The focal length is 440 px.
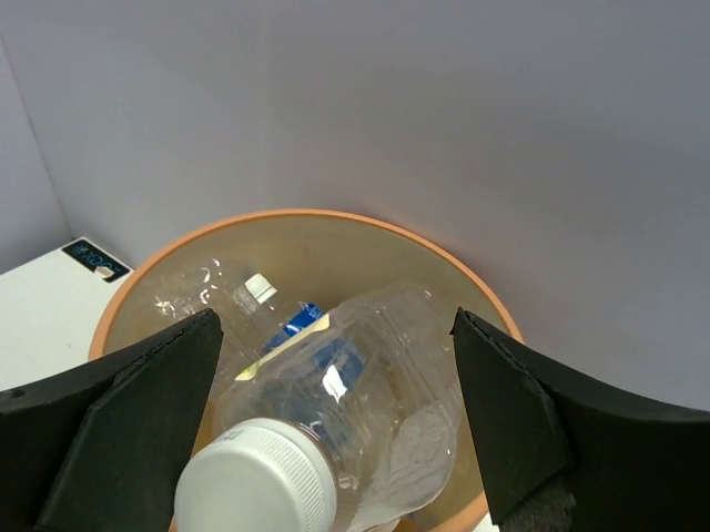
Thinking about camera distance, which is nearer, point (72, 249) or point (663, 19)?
point (663, 19)

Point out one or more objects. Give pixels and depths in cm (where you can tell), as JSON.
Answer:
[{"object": "small dark sticker", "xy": [94, 257], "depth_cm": 61.6}, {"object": "clear bottle", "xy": [366, 377]}]

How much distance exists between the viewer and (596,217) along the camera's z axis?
25.4 cm

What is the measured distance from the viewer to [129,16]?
14.80 inches

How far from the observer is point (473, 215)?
296 mm

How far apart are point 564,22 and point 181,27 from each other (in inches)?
11.47

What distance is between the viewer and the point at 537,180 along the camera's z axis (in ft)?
0.86

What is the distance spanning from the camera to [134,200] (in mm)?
520

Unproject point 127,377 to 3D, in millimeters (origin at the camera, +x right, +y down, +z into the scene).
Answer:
(-47, 22, 89)

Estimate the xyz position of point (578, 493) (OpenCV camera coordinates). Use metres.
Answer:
(0.035, 0.035, 0.068)

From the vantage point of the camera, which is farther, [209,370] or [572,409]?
[209,370]

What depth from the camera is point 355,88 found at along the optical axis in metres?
0.29

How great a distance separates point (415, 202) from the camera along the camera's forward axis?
0.32m

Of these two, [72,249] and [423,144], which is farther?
[72,249]

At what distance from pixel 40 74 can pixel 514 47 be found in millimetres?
532

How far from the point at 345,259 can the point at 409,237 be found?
5.9 cm

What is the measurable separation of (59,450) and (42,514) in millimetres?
11

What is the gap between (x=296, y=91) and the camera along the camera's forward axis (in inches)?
12.67
